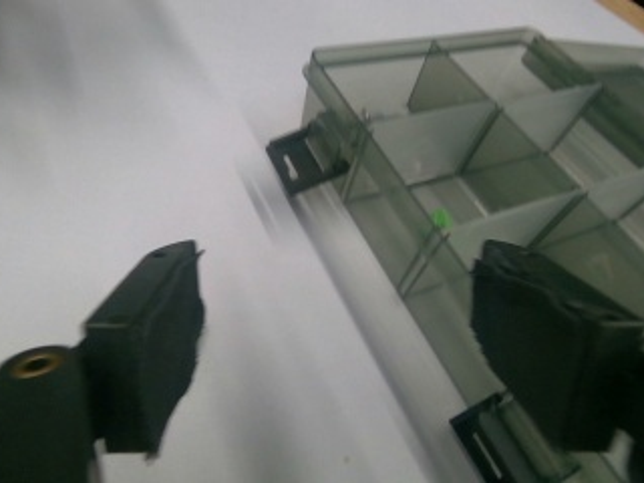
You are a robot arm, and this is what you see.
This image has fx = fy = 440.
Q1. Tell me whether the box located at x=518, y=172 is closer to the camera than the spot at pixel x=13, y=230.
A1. no

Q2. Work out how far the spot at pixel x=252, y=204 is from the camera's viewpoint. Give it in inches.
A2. The camera is 7.2 inches from the spot at pixel x=252, y=204.

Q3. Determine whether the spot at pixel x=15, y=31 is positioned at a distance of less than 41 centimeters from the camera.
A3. yes

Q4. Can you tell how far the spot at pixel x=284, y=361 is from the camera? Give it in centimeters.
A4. Estimated at 14.6 centimeters.

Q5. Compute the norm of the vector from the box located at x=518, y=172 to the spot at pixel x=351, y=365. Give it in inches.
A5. ~4.1 inches

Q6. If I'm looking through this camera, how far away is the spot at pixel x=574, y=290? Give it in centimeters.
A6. The spot at pixel x=574, y=290 sits about 7.4 centimeters away.

